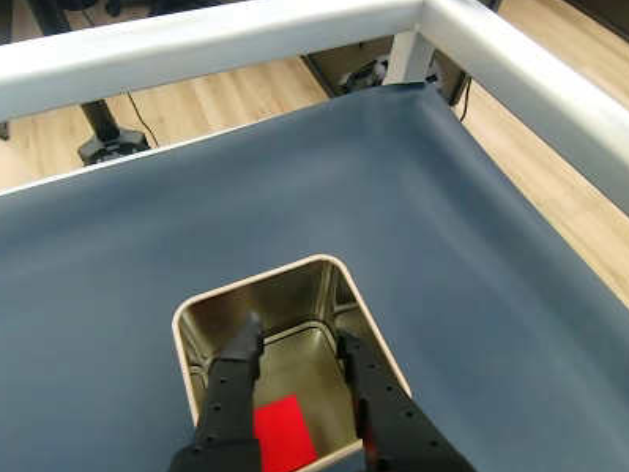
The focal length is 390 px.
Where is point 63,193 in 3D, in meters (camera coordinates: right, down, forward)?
(-0.170, -0.028, 0.261)

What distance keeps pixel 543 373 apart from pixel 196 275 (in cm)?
21.0

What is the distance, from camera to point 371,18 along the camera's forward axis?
0.277 m

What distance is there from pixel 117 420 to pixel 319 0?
0.280 metres

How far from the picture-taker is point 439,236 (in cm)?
27.2

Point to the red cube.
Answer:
[282,436]

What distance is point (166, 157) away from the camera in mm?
287

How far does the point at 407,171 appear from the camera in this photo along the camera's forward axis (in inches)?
12.04

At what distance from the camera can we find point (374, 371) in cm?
11.7

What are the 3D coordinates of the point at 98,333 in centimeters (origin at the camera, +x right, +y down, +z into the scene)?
(-12.1, 5.5, 21.4)

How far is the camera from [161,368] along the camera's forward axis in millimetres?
207

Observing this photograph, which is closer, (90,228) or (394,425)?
(394,425)

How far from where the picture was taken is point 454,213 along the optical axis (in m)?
0.285

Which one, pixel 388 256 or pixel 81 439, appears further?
pixel 388 256

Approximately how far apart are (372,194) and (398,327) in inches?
4.12

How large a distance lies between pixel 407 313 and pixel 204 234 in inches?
5.51

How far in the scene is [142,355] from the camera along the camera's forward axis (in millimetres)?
210

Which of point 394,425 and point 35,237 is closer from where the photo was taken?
point 394,425

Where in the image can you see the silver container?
(276, 305)
